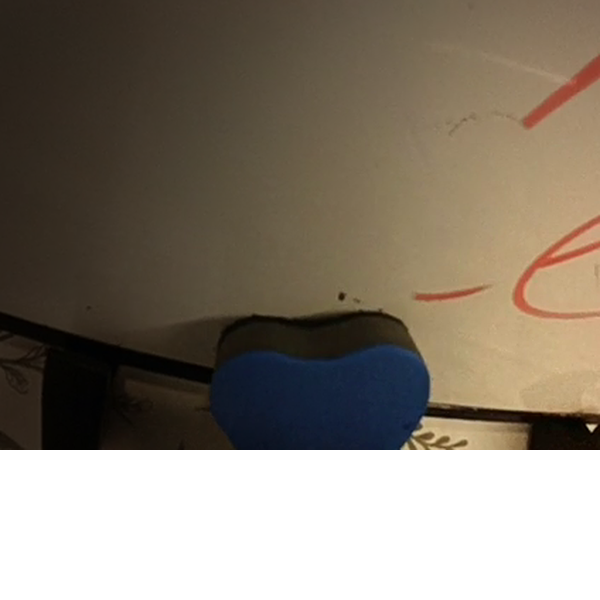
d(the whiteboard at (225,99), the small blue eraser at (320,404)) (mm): 51
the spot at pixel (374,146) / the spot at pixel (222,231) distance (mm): 29
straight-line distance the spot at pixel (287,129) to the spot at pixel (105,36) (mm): 31
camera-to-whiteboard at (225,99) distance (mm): 69
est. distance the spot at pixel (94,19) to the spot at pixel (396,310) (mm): 75
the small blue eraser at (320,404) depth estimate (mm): 77
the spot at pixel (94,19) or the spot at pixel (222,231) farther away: spot at pixel (222,231)
